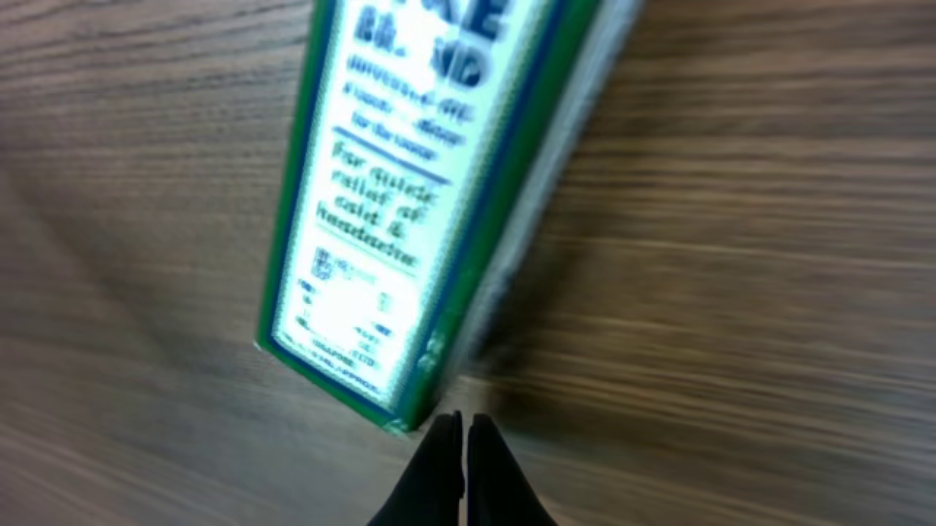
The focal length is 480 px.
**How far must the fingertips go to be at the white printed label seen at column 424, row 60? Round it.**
7cm away.

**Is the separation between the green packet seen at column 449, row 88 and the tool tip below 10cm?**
Yes

